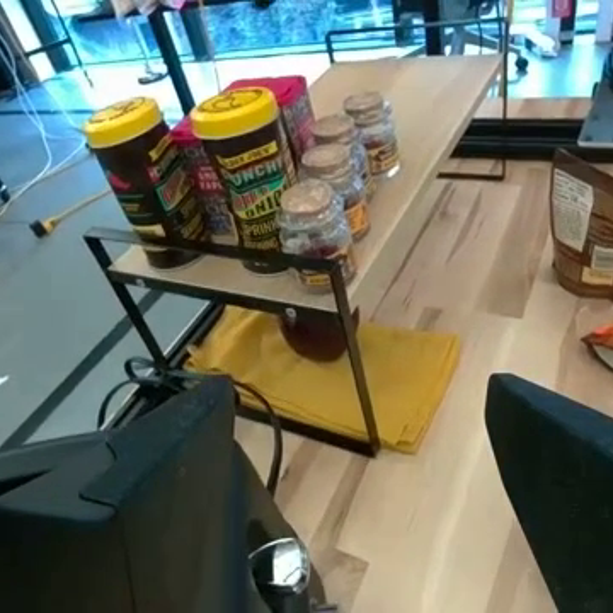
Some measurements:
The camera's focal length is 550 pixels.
To shove the yellow cloth at (x=411, y=358) toward the middle of the image, which side of it do you press on, left or right? Format: JSON
Answer: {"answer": "right"}
Is the yellow cloth at (x=411, y=358) neither right of the centre nor in the exact middle of the photo? Format: JSON
Answer: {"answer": "no"}
